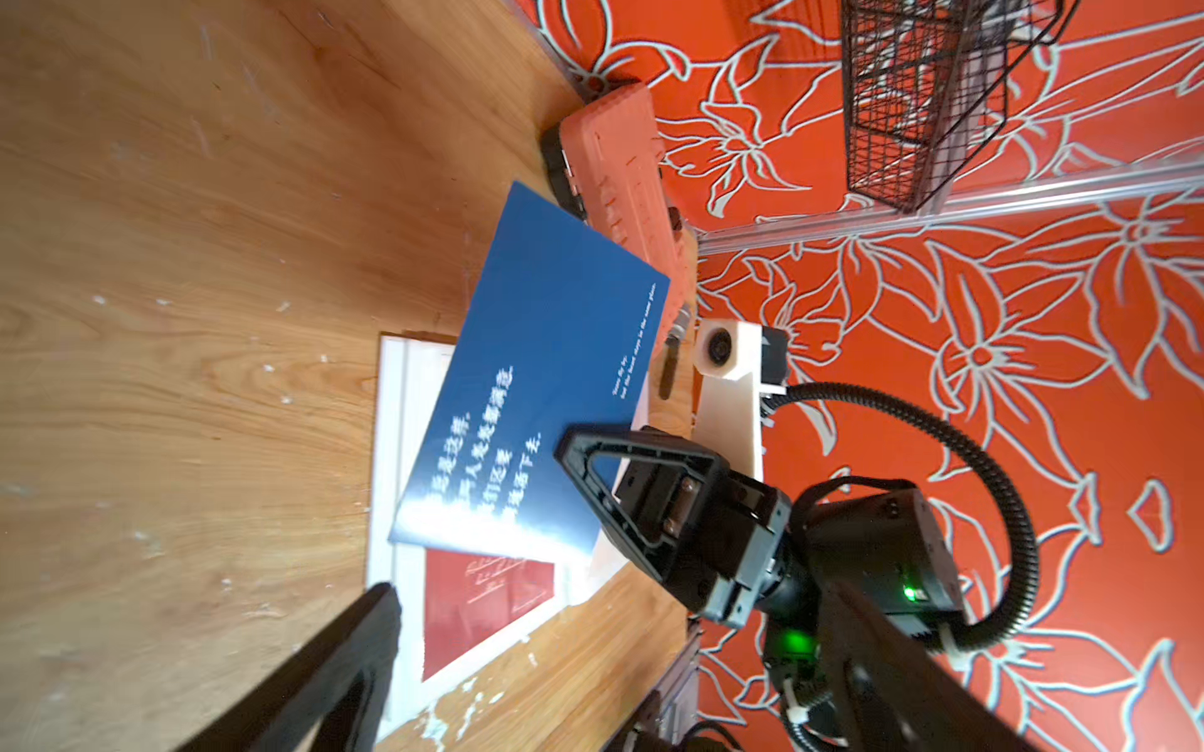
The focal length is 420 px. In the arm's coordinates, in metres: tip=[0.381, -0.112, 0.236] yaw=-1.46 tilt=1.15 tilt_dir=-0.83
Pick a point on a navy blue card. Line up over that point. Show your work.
Navy blue card: pixel (554, 348)
Going straight down, the gripper lands at: (211, 502)
Error right in the image ~ 0.074 m
Error up in the image ~ 0.066 m
Image right, in the arm's axes = (cos(yaw), sin(yaw)) = (cos(-1.46), sin(-1.46)) = (0.111, -0.994)
Image up, in the arm's axes = (-sin(yaw), cos(yaw)) = (0.994, 0.111)
Move = error right * image right + error up * image up = 0.074 * (0.111, -0.994) + 0.066 * (0.994, 0.111) = (0.074, -0.066) m
Goal = tip + move = (0.381, -0.112) + (0.074, -0.066) = (0.455, -0.178) m
Length of the move = sqrt(0.074**2 + (-0.066)**2) = 0.099 m
Lined up before the move (within 0.02 m)? 0.099 >= 0.02, so no
